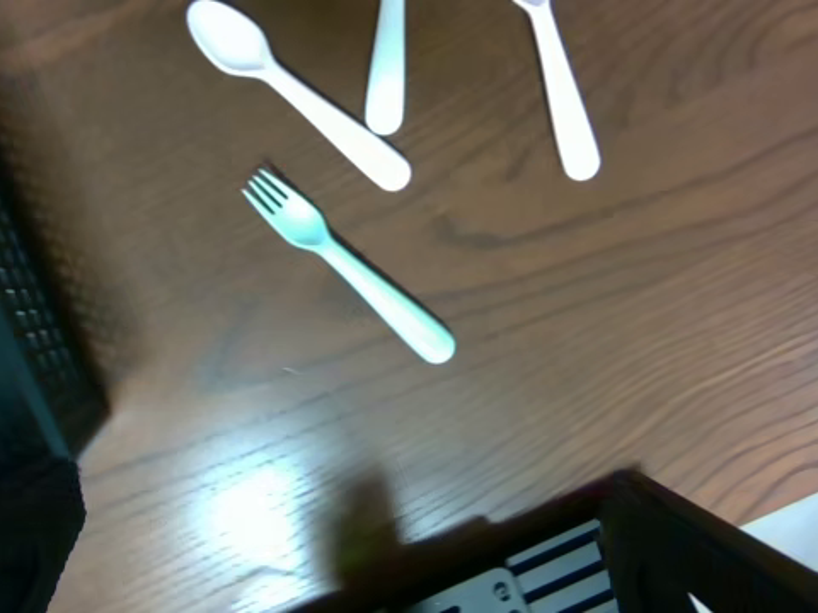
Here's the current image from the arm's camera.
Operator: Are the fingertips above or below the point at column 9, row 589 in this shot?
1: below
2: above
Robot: 2
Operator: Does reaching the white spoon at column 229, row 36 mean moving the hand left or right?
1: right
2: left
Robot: 2
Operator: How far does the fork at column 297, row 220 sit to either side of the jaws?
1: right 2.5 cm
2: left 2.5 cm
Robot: 2
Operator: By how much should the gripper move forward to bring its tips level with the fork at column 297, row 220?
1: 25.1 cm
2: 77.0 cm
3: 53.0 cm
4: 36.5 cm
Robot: 1
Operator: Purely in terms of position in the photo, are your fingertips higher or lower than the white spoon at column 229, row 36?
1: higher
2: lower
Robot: 2
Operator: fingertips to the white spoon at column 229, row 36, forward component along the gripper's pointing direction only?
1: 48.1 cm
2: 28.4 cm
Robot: 2
